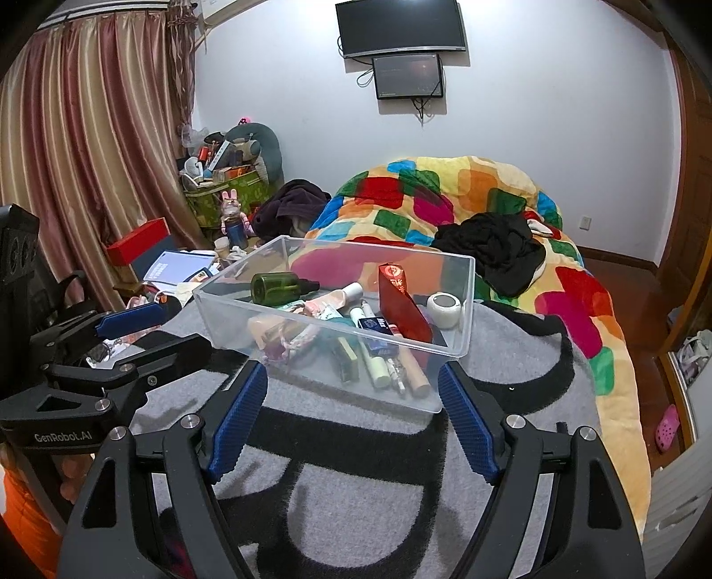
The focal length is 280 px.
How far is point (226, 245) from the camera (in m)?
1.093
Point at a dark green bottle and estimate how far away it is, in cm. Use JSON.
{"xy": [273, 290], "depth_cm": 30.9}
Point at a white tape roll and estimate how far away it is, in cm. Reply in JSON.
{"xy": [443, 306], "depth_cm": 30.3}
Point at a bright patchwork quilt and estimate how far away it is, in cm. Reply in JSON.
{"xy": [399, 201], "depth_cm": 80.8}
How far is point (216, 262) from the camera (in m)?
0.906
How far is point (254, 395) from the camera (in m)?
0.095
